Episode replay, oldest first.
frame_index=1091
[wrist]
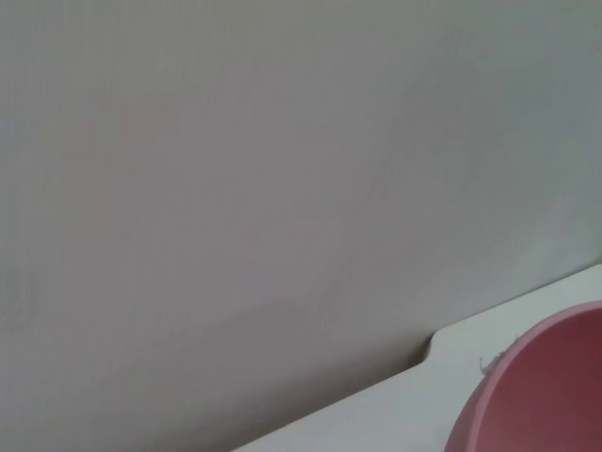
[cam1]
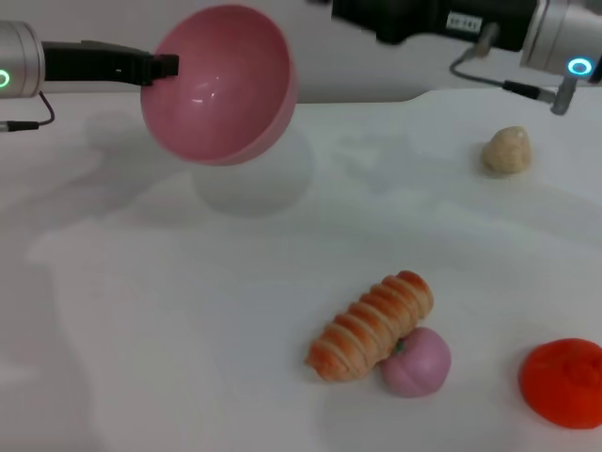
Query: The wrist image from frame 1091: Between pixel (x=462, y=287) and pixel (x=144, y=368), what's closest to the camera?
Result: Pixel (x=144, y=368)
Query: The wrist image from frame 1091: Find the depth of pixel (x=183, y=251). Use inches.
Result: 11.4 inches
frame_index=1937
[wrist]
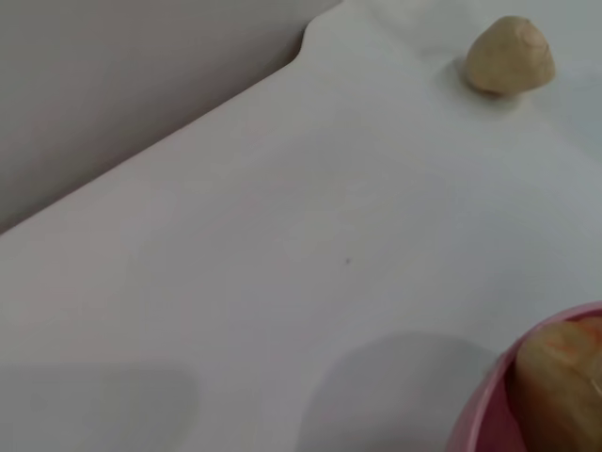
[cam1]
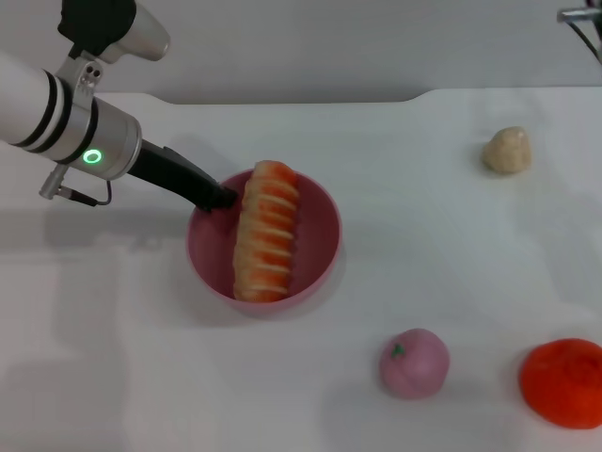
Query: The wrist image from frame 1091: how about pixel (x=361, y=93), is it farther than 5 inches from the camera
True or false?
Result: True
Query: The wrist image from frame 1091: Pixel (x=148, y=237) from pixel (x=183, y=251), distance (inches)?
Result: 1.0 inches
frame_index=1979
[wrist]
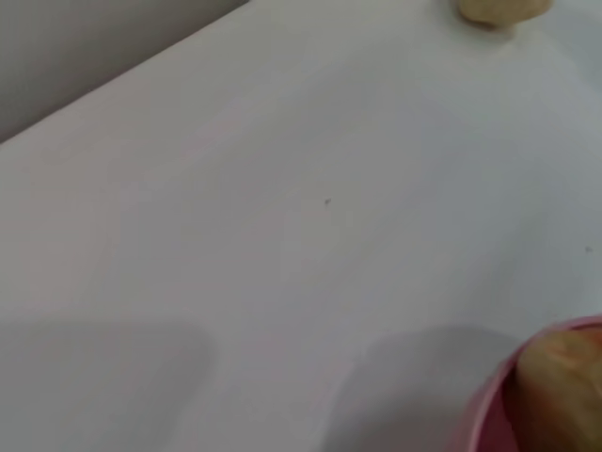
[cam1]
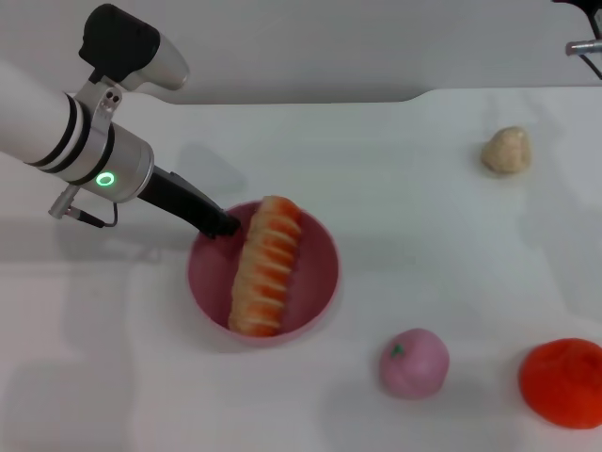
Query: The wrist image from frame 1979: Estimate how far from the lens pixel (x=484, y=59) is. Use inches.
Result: 15.1 inches
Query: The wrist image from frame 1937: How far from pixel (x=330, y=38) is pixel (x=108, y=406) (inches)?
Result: 12.3 inches
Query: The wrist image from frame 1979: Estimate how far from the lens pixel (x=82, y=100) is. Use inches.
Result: 12.2 inches
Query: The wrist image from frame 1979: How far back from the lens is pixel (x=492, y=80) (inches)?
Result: 14.8 inches
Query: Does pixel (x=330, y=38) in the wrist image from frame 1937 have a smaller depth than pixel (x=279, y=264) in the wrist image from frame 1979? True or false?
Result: False
